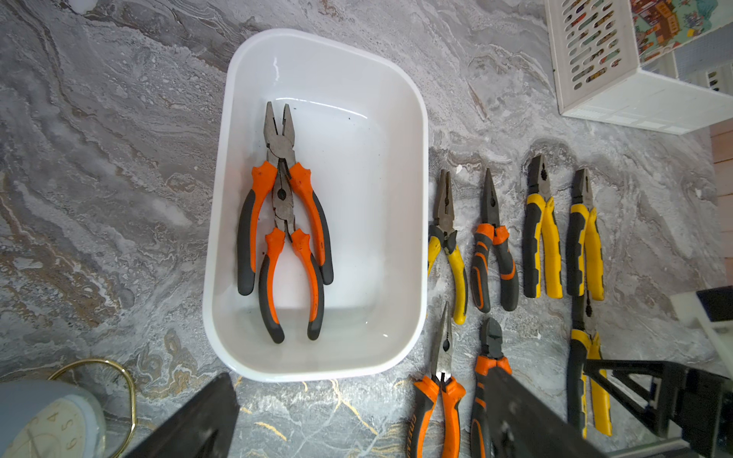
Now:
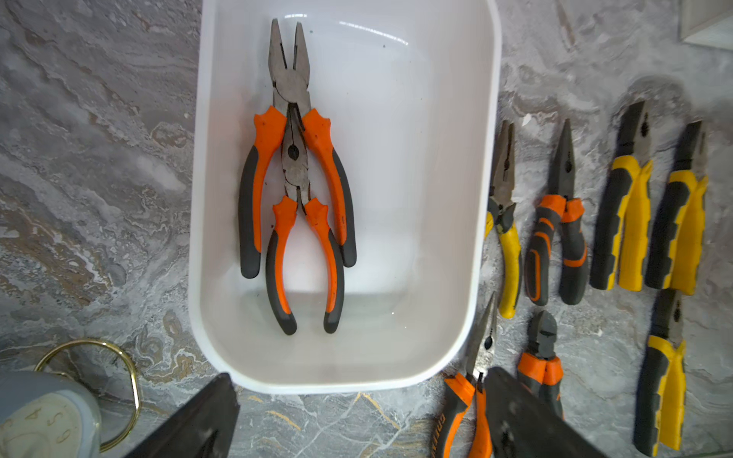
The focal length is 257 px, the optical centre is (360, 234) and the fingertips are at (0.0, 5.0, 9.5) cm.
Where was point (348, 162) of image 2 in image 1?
[325, 201]
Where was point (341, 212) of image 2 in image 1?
[320, 239]
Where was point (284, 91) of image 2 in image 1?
[275, 150]
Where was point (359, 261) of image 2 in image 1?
[336, 279]
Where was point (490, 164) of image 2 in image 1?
[428, 201]
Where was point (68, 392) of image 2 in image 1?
[80, 399]
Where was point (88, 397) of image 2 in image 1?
[96, 406]
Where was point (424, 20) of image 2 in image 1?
[377, 102]
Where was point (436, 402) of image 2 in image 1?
[408, 405]
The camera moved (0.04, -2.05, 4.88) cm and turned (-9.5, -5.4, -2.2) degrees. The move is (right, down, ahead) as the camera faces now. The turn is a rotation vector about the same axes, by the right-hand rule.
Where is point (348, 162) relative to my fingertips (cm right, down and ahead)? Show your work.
In image 1: (325, 201)
Lens distortion: small
With the camera's turn undone = (325, 201) rotated by (9.5, 5.4, 2.2) degrees = (351, 156)
Parallax in y = 156 - 162 = -6 px, too small to triangulate
Depth by eye ≈ 20.3 cm
Right of the camera ≈ -1.0 cm
Down from the camera ≈ -5.3 cm
From the fingertips = (right, down, depth) - fingertips = (-1.0, -5.3, 20.3) - (0.0, 5.0, 9.5) = (-1.0, -10.3, 10.8) cm
Would the fingertips close on that exact spot? no
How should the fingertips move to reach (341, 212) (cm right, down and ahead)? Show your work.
In image 1: (320, 239)
Lens distortion: small
With the camera's turn undone = (320, 239) rotated by (9.5, 5.4, 2.2) degrees = (345, 195)
Parallax in y = 195 - 212 = -17 px
Pixels from centre = 195 - 234 = -39 px
Depth = (focal length * move down - pixels from centre * move ahead) / parallax = (257 * (-2.05) - (-39) * 4.88) / (-17) = (-526.85 - (-190.32)) / (-17) = -336.53 / (-17) = 19.8 cm
Right of the camera = (x - centre x) * depth / focal length = (341 - 360) * 19.8 / 257 = -1.5 cm
Down from the camera = (y - centre y) * depth / focal length = (212 - 234) * 19.8 / 257 = -1.7 cm
From the fingertips = (right, down, depth) - fingertips = (-1.5, -1.7, 19.8) - (0.0, 5.0, 9.5) = (-1.5, -6.7, 10.3) cm
Would the fingertips close on that exact spot? no
